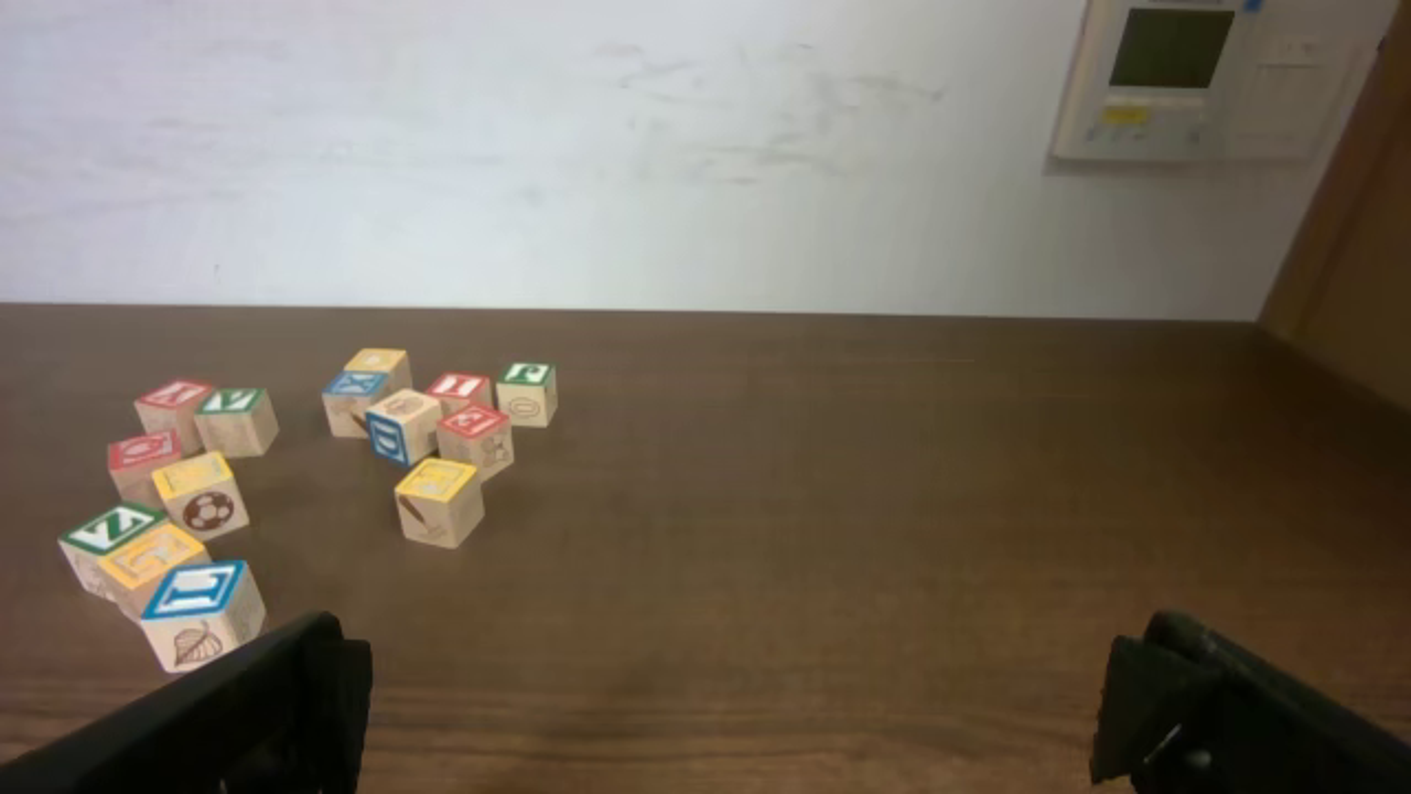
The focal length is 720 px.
Q: To pass between the green-and-white-faced small wooden cube located at (525, 389) and the blue-faced cube located at (203, 616) without going around either, which side of the blue-faced cube located at (203, 616) should the fingers skim past, right or left?
A: right
Q: If y increases upward from the bottom of the image, is the y of the green-and-white-faced small wooden cube located at (525, 389) minus the y of the blue-faced cube located at (203, 616) positive or negative?
A: positive
Q: If someone meant to list the green-and-white-faced small wooden cube located at (525, 389) and the blue-faced cube located at (203, 616) from left to right but mistakenly went right to left, which would they name first, the blue-faced cube located at (203, 616) or the green-and-white-faced small wooden cube located at (525, 389)?
A: the green-and-white-faced small wooden cube
Q: If a depth map placed the blue-faced cube located at (203, 616) at the distance where the green-and-white-faced small wooden cube located at (525, 389) really is, would the mapped distance for the blue-faced cube located at (203, 616) be too low or too high?
A: too high
